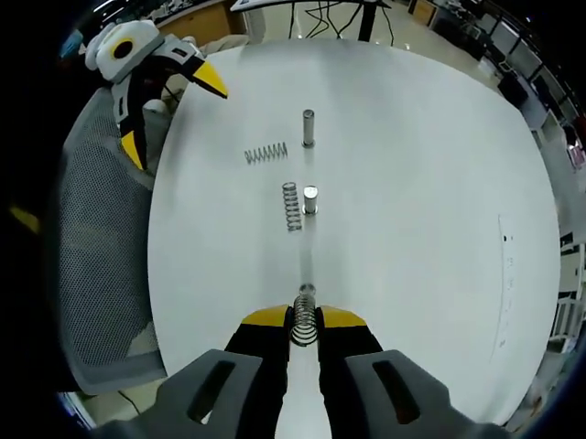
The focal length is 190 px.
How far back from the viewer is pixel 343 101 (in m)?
0.247

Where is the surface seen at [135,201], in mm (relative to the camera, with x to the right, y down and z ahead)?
(-258, -34, 222)

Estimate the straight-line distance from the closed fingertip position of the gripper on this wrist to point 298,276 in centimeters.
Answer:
7.7

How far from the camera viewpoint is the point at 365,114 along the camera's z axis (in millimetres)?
241

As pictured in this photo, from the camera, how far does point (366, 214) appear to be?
213 millimetres

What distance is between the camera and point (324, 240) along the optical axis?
0.209 metres

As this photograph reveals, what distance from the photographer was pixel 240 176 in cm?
22.7

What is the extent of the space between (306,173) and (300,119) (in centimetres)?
8.7

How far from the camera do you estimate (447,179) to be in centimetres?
21.9

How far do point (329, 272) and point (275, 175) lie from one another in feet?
0.420

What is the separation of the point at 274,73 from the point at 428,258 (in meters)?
0.377

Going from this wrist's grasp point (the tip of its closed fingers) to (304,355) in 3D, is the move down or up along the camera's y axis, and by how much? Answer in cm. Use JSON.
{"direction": "down", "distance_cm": 8.8}

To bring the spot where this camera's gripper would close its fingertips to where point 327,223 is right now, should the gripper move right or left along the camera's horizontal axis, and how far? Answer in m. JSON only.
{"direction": "right", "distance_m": 0.026}

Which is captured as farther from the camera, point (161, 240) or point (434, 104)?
point (434, 104)

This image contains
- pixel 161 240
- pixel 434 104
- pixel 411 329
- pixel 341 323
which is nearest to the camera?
pixel 341 323

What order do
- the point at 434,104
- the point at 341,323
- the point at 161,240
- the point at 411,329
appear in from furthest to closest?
1. the point at 434,104
2. the point at 161,240
3. the point at 411,329
4. the point at 341,323

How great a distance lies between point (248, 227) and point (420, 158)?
0.816ft

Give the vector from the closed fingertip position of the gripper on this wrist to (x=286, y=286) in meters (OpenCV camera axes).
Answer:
(-0.019, 0.006, 0.075)

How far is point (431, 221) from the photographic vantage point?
20.8cm

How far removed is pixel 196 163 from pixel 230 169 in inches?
2.30

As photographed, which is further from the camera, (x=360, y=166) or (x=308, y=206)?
(x=360, y=166)

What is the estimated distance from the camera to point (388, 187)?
0.218m

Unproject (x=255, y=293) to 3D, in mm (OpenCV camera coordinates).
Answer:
(-49, 77, 199)

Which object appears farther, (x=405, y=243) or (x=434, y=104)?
(x=434, y=104)

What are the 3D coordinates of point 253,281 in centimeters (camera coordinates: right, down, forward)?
(-5.2, 6.4, 20.2)

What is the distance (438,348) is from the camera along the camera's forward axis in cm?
17.3

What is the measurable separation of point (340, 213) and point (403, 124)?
18.0cm
